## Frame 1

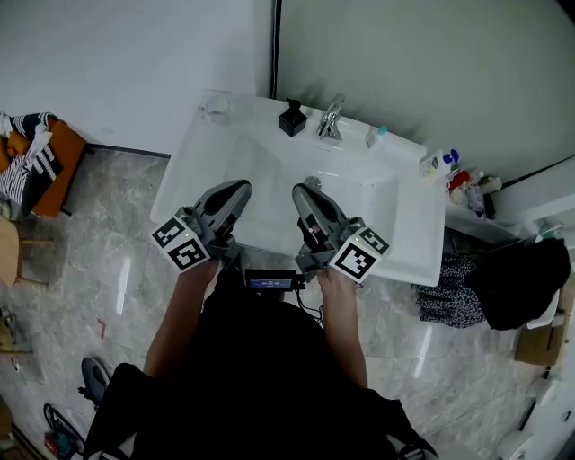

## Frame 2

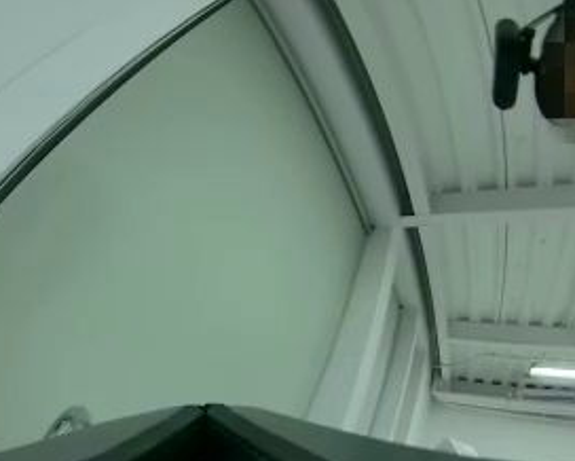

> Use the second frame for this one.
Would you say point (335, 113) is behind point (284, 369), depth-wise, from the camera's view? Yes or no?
yes
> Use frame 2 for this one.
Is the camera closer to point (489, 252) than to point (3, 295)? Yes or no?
no
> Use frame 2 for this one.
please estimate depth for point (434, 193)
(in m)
The camera sees point (434, 193) at a depth of 2.14 meters.
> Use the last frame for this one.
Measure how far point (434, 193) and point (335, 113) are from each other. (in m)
The direct distance between point (434, 193) and point (335, 113) works out to 0.97 meters.
